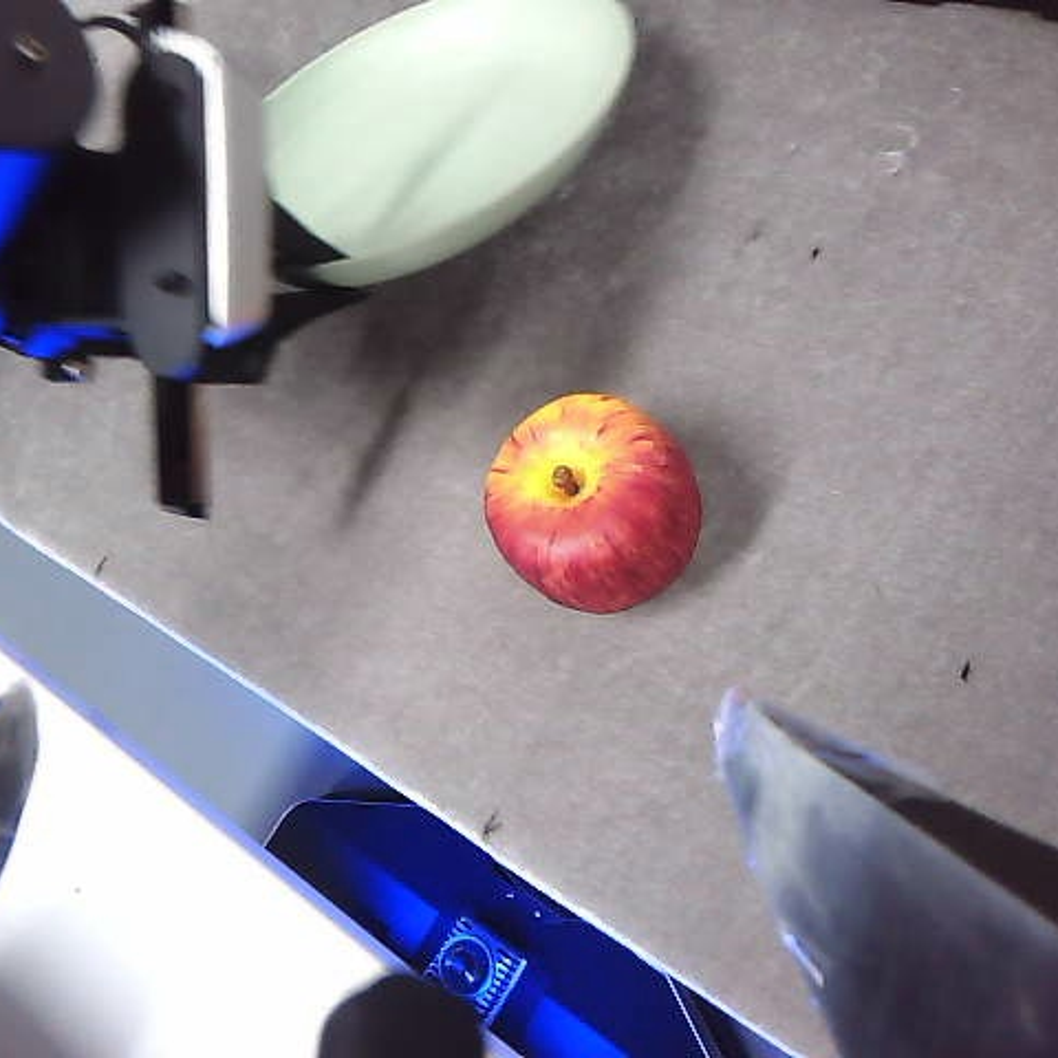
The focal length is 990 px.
Give me the depth of the apple. In millimeters, please. Roughly is fine. 313 mm
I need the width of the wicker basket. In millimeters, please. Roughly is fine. No wicker basket visible
